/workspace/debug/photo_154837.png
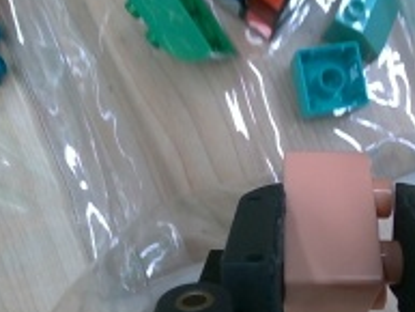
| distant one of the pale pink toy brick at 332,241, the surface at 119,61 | the surface at 119,61 |
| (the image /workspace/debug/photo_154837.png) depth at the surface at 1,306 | 0.24m |
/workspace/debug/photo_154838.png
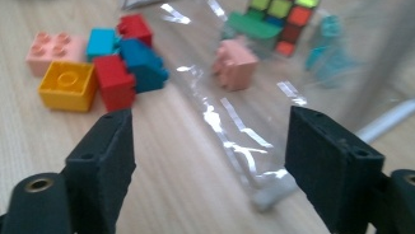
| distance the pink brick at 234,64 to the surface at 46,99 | 0.14m |
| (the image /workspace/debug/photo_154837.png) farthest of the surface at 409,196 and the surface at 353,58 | the surface at 353,58 |
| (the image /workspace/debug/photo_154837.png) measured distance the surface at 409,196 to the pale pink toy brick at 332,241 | 0.02m |
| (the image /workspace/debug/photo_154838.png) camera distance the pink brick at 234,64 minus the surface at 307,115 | 0.12m |
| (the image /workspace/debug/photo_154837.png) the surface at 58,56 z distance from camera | 0.25m |
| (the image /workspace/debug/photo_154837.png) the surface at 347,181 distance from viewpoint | 0.10m |
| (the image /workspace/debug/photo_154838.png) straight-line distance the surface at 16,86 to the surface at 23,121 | 0.04m |
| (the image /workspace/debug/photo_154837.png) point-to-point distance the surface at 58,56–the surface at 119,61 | 0.03m |
